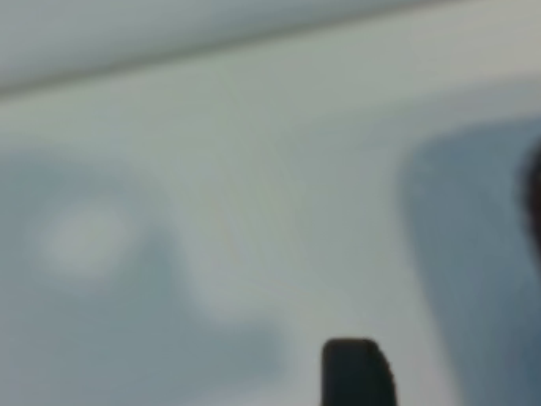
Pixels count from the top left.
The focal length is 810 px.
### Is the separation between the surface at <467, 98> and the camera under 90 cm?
Yes.

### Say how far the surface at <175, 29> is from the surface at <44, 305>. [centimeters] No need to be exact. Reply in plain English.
Going straight from the surface at <175, 29> to the surface at <44, 305> covers 20 cm.

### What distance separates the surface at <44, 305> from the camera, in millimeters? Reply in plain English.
Relative to the camera, the surface at <44, 305> sits at a depth of 390 mm.

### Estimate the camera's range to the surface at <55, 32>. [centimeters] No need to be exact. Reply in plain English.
From the lens, the surface at <55, 32> is about 47 cm away.

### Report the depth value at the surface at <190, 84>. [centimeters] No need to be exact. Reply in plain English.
The distance between the lens and the surface at <190, 84> is 46 cm.

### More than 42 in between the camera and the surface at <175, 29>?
No.

